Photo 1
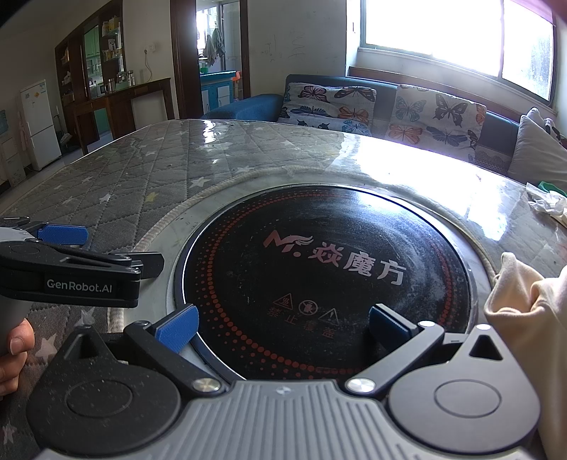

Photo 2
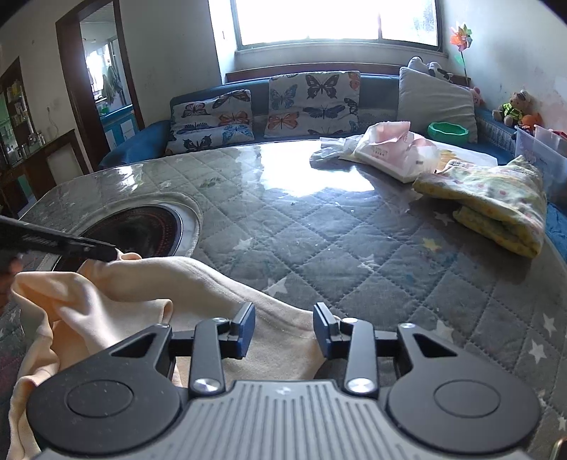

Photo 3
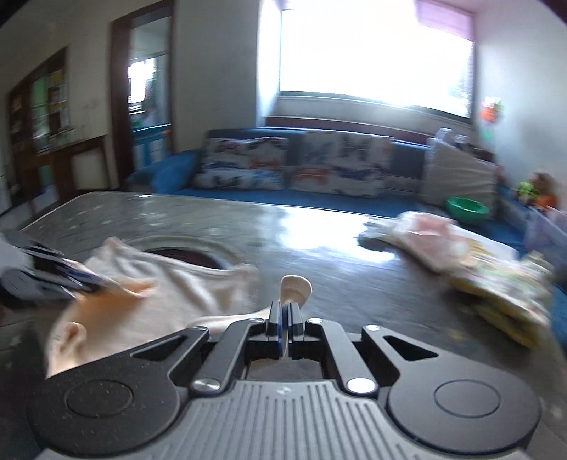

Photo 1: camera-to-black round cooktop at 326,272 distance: 19 centimetres
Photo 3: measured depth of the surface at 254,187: 168 centimetres
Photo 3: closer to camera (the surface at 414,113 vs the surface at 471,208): The surface at 471,208
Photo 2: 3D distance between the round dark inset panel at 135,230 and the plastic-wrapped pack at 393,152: 39 centimetres
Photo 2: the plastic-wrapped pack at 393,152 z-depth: 34 centimetres
